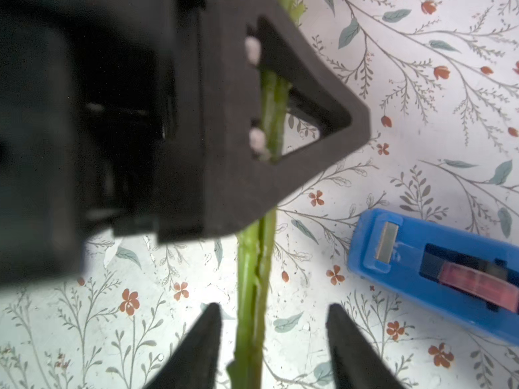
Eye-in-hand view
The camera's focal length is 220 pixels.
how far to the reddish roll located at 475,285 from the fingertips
5 inches

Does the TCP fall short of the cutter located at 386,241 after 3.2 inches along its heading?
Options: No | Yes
No

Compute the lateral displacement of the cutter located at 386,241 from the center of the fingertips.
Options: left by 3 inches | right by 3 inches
right by 3 inches

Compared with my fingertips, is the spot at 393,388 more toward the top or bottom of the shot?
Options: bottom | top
bottom

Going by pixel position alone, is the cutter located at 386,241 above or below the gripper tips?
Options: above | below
above

